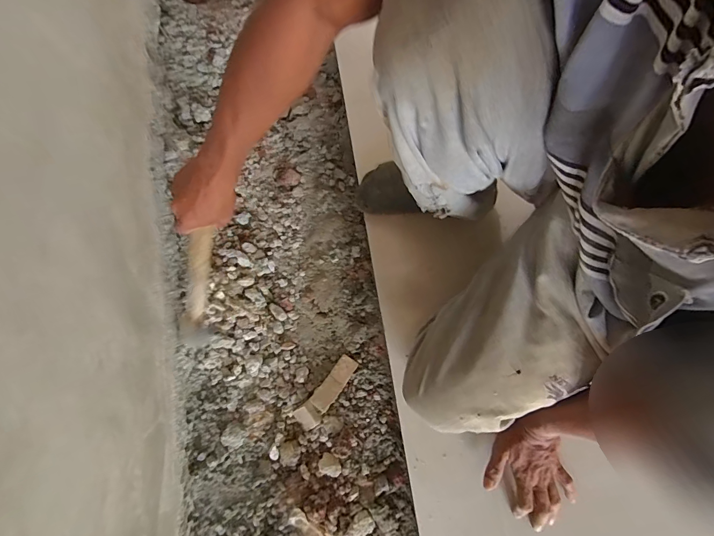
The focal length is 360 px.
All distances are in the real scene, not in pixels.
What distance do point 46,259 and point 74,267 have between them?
0.039 m

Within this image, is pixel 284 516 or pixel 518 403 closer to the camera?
pixel 518 403

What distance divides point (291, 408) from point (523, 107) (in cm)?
55.2

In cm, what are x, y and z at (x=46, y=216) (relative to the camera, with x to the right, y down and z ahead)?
(-30.9, -5.2, 35.7)

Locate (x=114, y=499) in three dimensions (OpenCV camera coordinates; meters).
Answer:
(-0.266, 0.253, 0.394)

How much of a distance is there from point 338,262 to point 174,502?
1.419ft

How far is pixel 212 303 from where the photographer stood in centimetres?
62.4

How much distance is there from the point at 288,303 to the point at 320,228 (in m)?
0.151

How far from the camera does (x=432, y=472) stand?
56.4cm

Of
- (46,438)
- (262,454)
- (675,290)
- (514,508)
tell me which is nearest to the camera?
(675,290)

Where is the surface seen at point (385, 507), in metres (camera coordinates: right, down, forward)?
(0.045, 0.378, 0.567)

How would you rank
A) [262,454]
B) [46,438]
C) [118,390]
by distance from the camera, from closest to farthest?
[46,438], [118,390], [262,454]

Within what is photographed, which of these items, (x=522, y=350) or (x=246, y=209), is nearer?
(x=522, y=350)

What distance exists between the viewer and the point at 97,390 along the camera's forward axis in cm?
39.0

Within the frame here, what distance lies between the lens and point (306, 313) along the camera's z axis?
25.71 inches

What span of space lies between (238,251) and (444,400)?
426mm

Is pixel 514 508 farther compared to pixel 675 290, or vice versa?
pixel 514 508

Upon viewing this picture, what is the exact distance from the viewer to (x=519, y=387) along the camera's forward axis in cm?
43.5

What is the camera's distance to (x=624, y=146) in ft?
0.770

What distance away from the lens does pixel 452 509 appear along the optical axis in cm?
55.6

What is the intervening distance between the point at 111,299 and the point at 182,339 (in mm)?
160

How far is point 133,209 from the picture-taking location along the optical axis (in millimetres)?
530

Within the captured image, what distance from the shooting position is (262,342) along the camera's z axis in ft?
2.104
